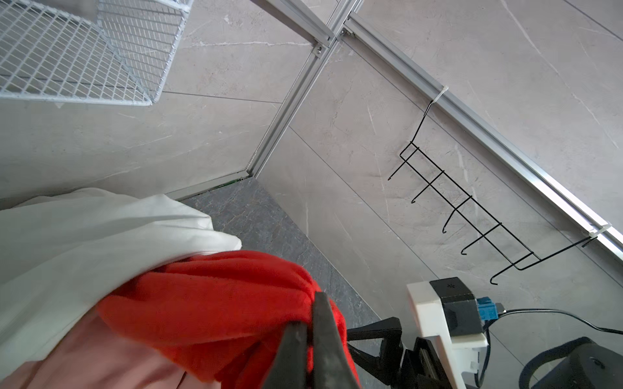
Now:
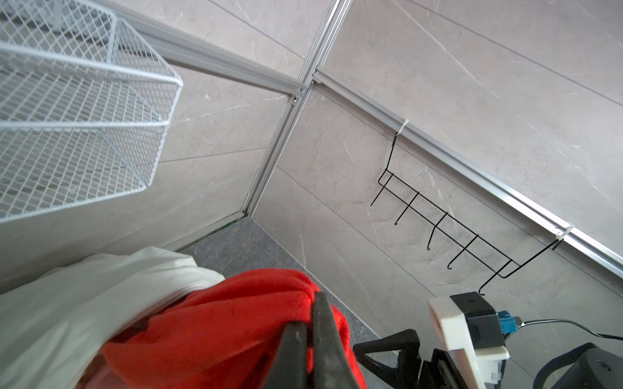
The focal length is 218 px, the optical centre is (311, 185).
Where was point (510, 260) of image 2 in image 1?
[531, 252]
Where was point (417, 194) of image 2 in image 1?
[441, 172]
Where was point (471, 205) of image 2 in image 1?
[499, 191]
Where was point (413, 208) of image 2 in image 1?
[434, 188]
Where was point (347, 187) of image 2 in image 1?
[364, 157]
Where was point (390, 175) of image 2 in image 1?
[415, 149]
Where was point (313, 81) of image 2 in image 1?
[344, 30]
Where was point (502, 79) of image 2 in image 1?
[567, 50]
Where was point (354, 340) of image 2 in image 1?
[352, 313]
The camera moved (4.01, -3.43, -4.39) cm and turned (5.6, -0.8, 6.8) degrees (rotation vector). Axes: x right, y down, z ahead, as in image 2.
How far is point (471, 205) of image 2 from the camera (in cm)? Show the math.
In image 1: (499, 191)
Lens distortion: small
Without the rotation = (499, 191) rotated by (-5.6, 0.8, -6.8) degrees = (505, 190)
Shift in x = 505 - 471 = 34 px
Pixels from centre = 505 - 311 = 194 px
Depth = (focal length × move right - pixels from centre × move ahead) / shift = (218 × 4.01 - 194 × (-4.39)) / 34 = (874.18 - (-851.66)) / 34 = 1725.84 / 34 = 50.8 cm
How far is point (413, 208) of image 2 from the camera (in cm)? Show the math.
In image 1: (434, 188)
Lens distortion: small
Without the rotation = (434, 188) rotated by (-5.6, 0.8, -6.8) degrees = (439, 194)
Shift in x = 439 - 413 = 26 px
Pixels from centre = 439 - 311 = 128 px
Depth = (focal length × move right - pixels from centre × move ahead) / shift = (218 × 4.01 - 128 × (-4.39)) / 26 = (874.18 - (-561.92)) / 26 = 1436.1 / 26 = 55.2 cm
